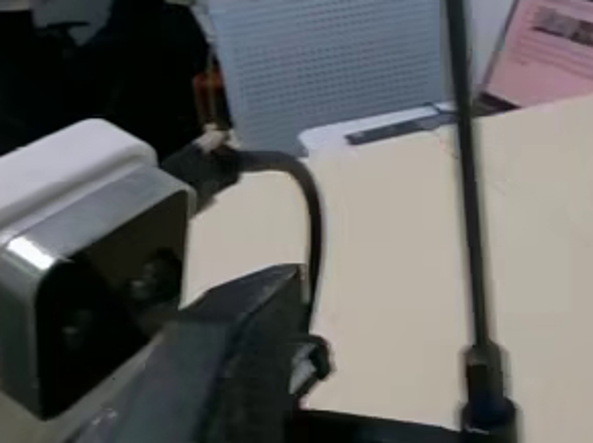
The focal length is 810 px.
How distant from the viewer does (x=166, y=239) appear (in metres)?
0.17

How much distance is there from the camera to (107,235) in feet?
0.50

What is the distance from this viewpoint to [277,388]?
0.09 metres

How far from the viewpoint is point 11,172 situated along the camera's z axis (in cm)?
16.0

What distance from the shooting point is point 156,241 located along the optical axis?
16.6 cm
